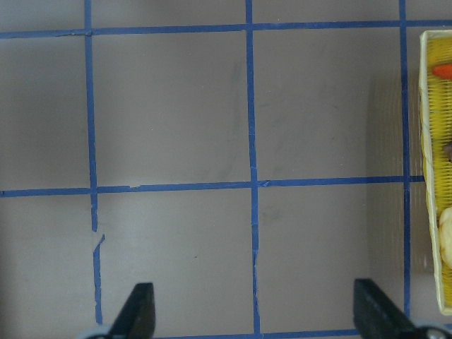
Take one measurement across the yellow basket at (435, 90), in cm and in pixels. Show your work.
Real span ≈ 34.8 cm
Edge pixels: (435, 30), (435, 282)
Span in pixels = 282 - 30 = 252 px
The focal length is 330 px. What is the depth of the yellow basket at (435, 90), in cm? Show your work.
Distance from the camera = focal length × real span / span in pixels = 330 × 34.8 / 252 = 45.6 cm
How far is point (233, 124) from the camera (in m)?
0.493
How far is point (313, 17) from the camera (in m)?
0.487
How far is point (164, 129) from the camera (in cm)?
49.2
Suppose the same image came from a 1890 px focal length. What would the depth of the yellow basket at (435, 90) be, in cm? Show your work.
Distance from the camera = focal length × real span / span in pixels = 1890 × 34.8 / 252 = 261.0 cm
